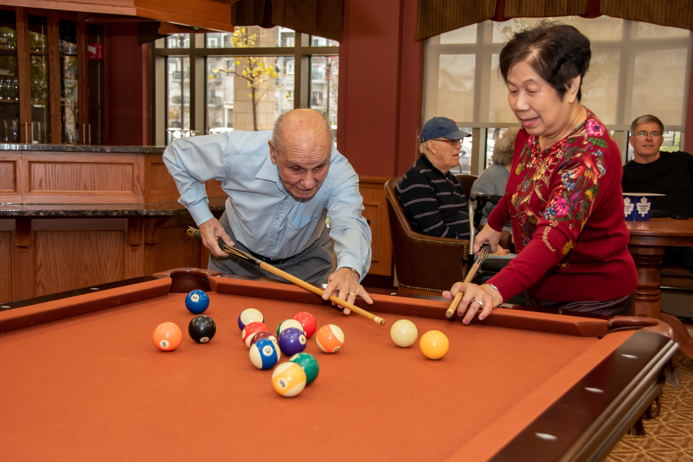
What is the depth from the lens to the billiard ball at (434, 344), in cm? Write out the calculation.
Opposite edges: (434, 329), (434, 359)
Real span across the line of sight ≈ 6.2 cm
Span in the image = 359 - 329 = 30 px
Focal length ≈ 590 px
Distance = focal length · real span / span in the image = 590 · 6.2 / 30 = 121.9 cm
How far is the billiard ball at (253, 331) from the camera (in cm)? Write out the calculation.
Opposite edges: (242, 340), (263, 322)
Real span across the line of sight ≈ 6.2 cm
Span in the image = √((263 - 242)² + (340 - 322)²) = 28 px
Distance = focal length · real span / span in the image = 590 · 6.2 / 28 = 130.6 cm
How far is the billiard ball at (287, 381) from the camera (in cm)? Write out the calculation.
Opposite edges: (289, 361), (289, 396)
Real span across the line of sight ≈ 6.1 cm
Span in the image = 396 - 361 = 35 px
Distance = focal length · real span / span in the image = 590 · 6.1 / 35 = 102.8 cm
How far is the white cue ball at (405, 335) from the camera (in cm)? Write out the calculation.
Opposite edges: (403, 319), (403, 347)
Real span across the line of sight ≈ 6.3 cm
Span in the image = 347 - 319 = 28 px
Distance = focal length · real span / span in the image = 590 · 6.3 / 28 = 132.8 cm
